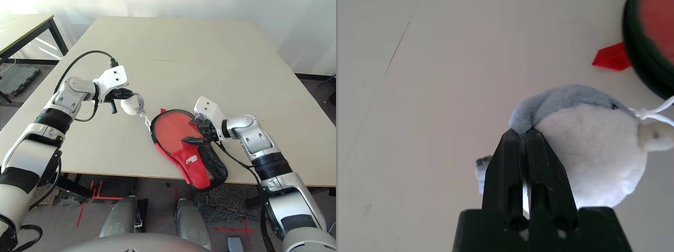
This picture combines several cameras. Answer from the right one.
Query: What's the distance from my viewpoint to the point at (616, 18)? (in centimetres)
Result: Roughly 21.0 centimetres.
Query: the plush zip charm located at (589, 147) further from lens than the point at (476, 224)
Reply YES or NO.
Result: YES.
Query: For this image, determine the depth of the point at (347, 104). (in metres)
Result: Roughly 0.410 metres.
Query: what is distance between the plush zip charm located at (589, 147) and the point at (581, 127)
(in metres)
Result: Roughly 0.011 metres.
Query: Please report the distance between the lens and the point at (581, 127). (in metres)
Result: Roughly 0.111 metres.
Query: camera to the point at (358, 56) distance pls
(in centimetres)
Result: Roughly 44.9 centimetres.
